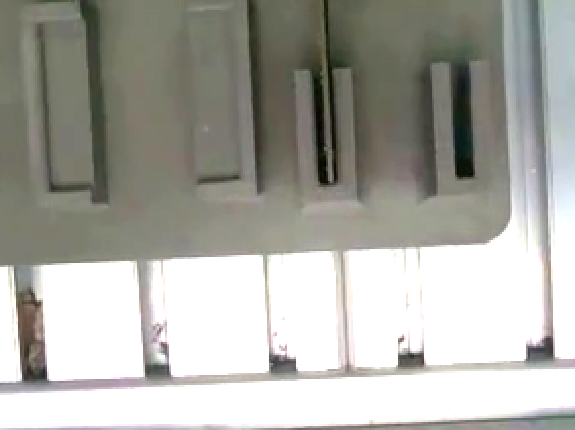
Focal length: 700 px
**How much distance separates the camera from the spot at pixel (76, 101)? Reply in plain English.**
It's roughly 8.1 in from the lens.

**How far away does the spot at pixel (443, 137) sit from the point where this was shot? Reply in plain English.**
Approximately 7.1 in.

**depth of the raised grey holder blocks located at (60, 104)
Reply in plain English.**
About 8.1 in.

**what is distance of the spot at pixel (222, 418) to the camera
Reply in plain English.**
8.7 in from the camera.

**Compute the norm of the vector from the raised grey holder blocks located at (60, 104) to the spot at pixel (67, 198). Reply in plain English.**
Looks like 1.1 in.

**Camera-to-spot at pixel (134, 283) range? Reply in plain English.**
The depth is 8.7 in.

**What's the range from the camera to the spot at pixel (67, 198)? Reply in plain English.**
8.0 in or so.

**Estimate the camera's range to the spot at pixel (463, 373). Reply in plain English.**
Its depth is about 8.3 in.

